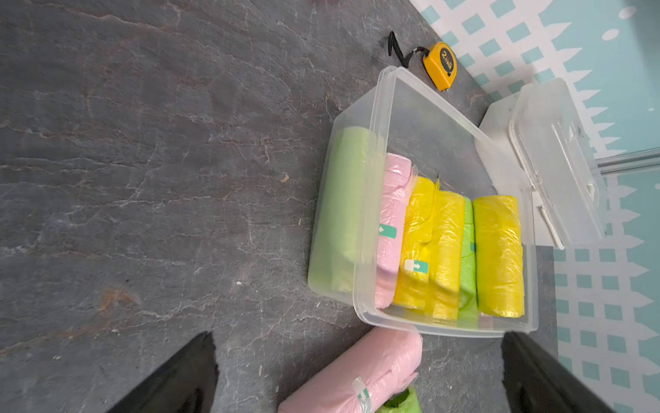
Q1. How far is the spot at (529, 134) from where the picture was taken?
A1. 16.6 in

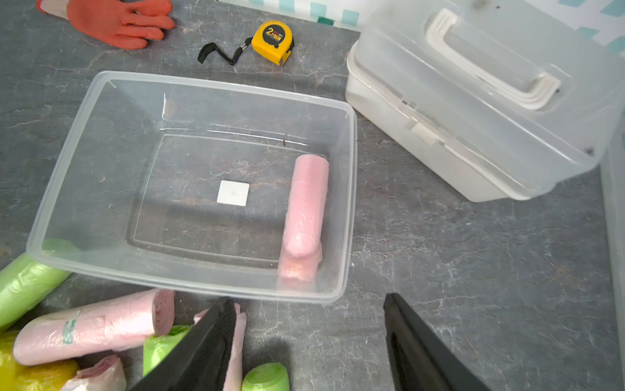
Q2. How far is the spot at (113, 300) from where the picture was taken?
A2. 9.5 in

